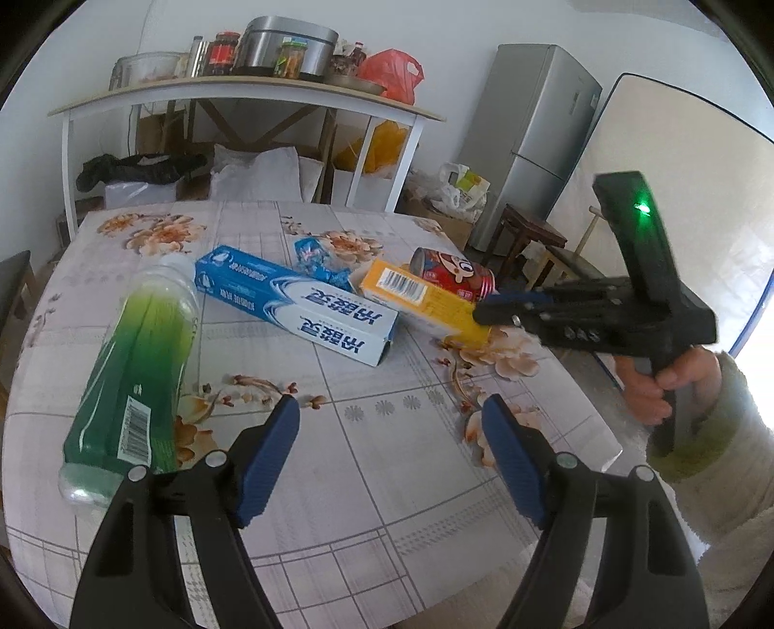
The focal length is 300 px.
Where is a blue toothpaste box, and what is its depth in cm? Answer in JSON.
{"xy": [296, 305], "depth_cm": 23.1}
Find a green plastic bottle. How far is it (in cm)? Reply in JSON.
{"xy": [135, 367], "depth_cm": 10.8}
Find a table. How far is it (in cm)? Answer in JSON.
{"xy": [396, 492], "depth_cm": 16.8}
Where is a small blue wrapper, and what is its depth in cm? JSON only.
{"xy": [314, 257], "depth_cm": 29.8}
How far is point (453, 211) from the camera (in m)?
1.466
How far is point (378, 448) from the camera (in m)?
0.191
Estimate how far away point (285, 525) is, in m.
0.133
